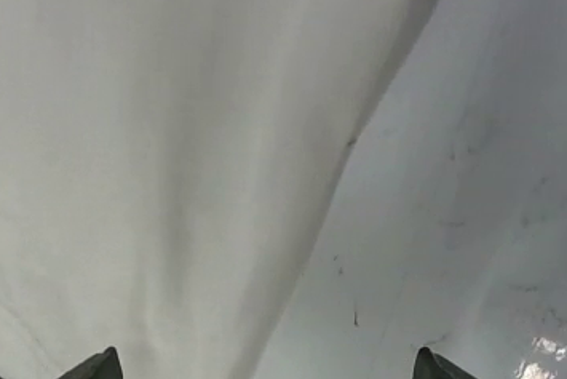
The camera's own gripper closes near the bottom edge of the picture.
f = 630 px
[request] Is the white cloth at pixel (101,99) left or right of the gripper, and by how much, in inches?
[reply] 2.0in left.
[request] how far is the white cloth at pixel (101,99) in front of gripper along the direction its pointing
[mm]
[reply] 89mm.
